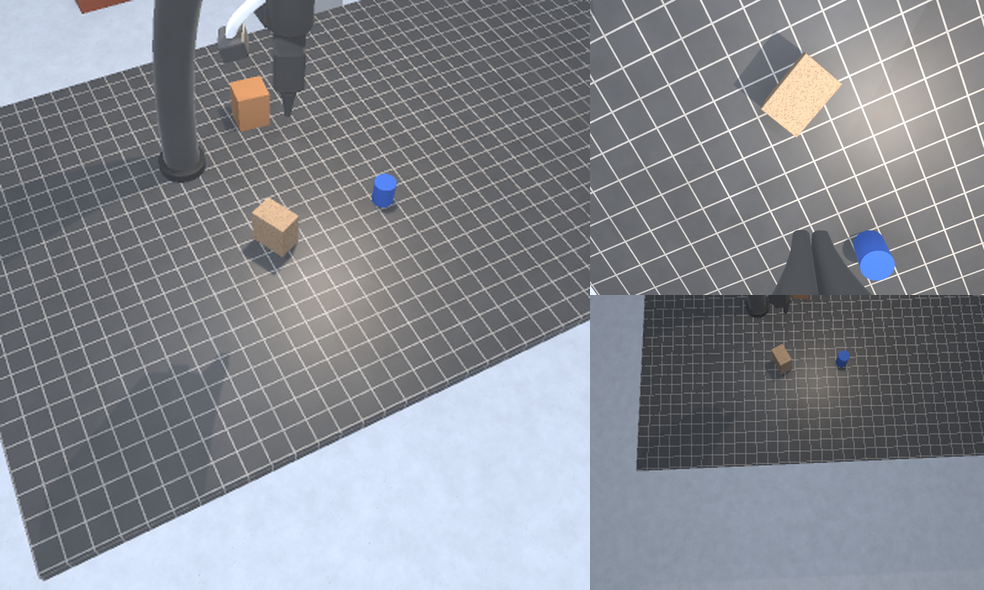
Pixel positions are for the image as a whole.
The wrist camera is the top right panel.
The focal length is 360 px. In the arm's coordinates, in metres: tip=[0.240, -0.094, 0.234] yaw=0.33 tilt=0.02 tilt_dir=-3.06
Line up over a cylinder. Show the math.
Cylinder: pixel (873, 255)
Where the gripper would land: (798, 117)
Error right in the image ≈ 0.093 m
Error up in the image ≈ -0.166 m
Image right, in the arm's axes = (cos(yaw), sin(yaw)) = (cos(0.33), sin(0.33)) = (0.946, 0.324)
Image up, in the arm's axes = (-sin(yaw), cos(yaw)) = (-0.324, 0.946)
Move = error right × image right + error up × image up = 0.093 × (0.946, 0.324) + (-0.166) × (-0.324, 0.946) = (0.142, -0.127) m
New position = tip + move = (0.240, -0.094) + (0.142, -0.127) = (0.382, -0.221) m
Length of the move = √(0.142² + (-0.127)²) = 0.191 m
Lined up before moving (within 0.02 m)? 0.191 ≥ 0.02, so no
